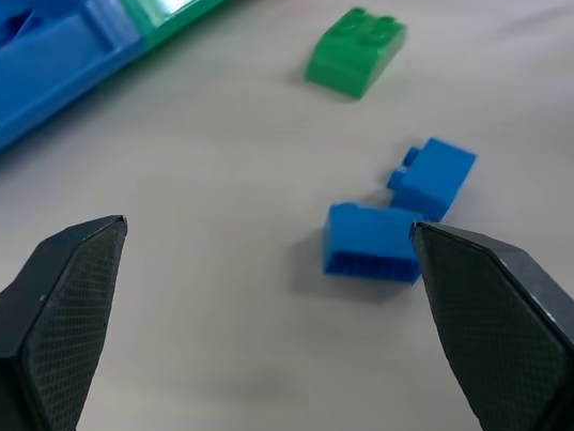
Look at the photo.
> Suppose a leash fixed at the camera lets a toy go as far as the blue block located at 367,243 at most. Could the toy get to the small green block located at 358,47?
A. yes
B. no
B
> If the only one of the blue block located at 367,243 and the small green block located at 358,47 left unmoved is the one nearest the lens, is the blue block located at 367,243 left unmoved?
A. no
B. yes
B
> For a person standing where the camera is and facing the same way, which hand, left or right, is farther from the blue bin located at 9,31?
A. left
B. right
B
